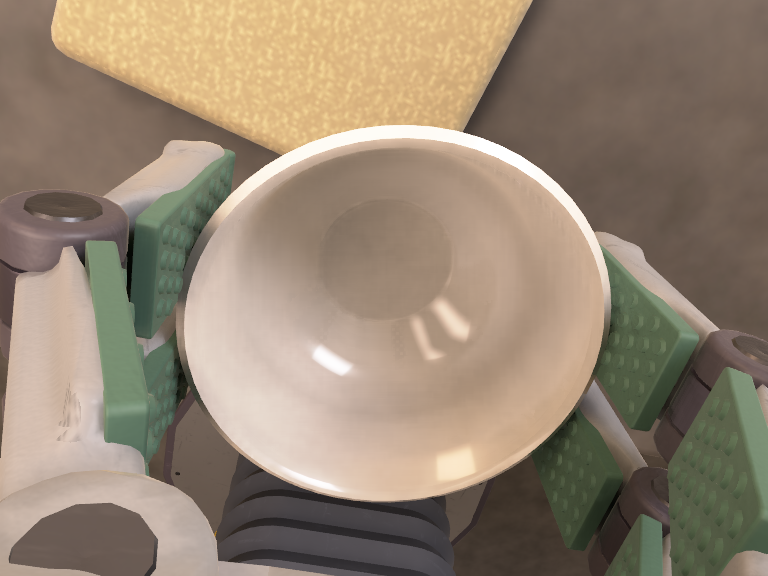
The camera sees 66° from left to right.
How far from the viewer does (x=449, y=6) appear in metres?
0.245

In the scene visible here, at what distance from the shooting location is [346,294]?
14.7 centimetres

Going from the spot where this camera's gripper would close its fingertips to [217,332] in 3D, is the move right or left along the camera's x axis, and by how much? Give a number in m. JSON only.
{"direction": "left", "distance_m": 0.034}

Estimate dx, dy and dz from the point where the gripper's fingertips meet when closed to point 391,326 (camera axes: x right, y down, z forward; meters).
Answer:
(0.001, 0.003, 0.022)

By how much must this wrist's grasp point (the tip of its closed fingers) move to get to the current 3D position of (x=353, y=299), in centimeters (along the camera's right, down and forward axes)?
(-0.9, -0.4, 1.8)

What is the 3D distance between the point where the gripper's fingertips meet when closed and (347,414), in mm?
28

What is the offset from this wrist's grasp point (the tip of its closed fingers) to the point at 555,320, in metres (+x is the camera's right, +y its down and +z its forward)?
(0.035, 0.000, -0.005)

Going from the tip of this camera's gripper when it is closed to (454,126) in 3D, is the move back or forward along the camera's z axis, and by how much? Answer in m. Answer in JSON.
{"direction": "forward", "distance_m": 0.138}

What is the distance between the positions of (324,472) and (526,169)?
0.075m

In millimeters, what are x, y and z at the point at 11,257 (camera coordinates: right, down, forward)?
(-46, -4, 74)

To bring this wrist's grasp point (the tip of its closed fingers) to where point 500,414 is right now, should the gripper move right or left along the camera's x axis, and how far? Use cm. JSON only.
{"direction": "right", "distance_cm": 2.5}

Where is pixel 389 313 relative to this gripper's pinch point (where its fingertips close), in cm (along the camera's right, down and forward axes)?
(0.0, 0.0, 2.1)

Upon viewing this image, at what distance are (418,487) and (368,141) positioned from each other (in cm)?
7.5

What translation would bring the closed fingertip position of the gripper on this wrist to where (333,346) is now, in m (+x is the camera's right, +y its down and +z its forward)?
(-0.014, 0.008, 0.018)

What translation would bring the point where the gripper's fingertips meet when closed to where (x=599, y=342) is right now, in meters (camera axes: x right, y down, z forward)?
(0.039, 0.004, -0.017)

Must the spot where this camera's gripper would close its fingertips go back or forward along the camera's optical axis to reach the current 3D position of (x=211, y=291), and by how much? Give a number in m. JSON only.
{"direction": "back", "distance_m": 0.019}

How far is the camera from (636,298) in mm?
107

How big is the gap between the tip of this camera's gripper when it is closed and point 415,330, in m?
0.022

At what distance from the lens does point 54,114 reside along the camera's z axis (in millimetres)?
280

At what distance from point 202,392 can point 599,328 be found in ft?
0.247
